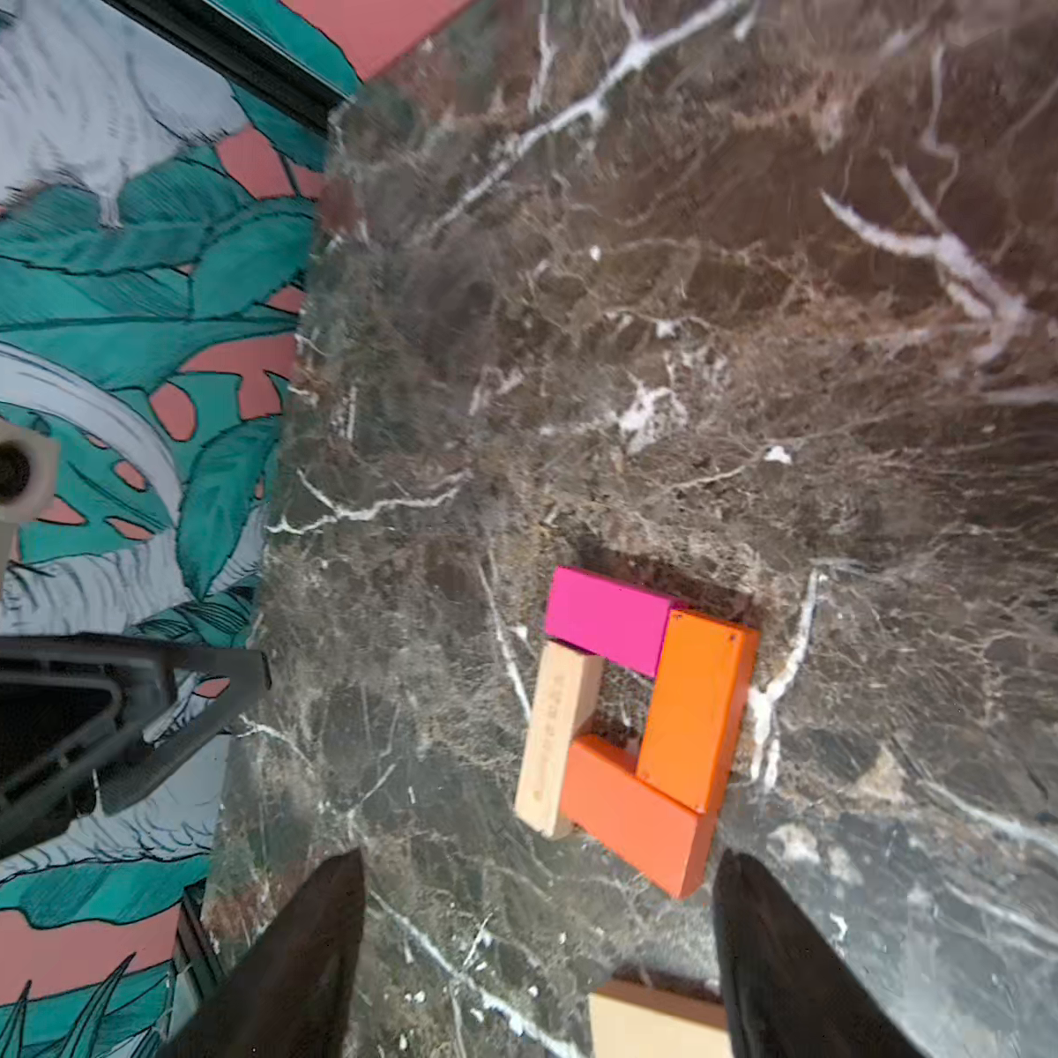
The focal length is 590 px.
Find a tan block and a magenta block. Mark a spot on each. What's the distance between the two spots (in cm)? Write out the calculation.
Tan block: at (567, 685), depth ≈ 25.0 cm
Magenta block: at (607, 614), depth ≈ 23.8 cm
Gap in the image plane ≈ 3.3 cm
Depth gap = 25.0 - 23.8 = 1.2 cm
Total distance = √(gap in the image plane² + depth gap²) = √(3.3² + 1.2²) = 3.5 cm
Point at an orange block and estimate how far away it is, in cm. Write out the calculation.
Location: (708, 659)
Edge pixels: (677, 799), (716, 620)
Apparent size = √((716 - 677)² + (799 - 620)²) = 183 px
Actual size ≈ 6.1 cm
Distance from the camera = focal length × actual size / apparent size = 590 × 6.1 / 183 = 19.7 cm
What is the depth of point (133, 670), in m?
0.167
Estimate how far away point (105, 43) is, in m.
0.459
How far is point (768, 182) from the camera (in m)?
0.225
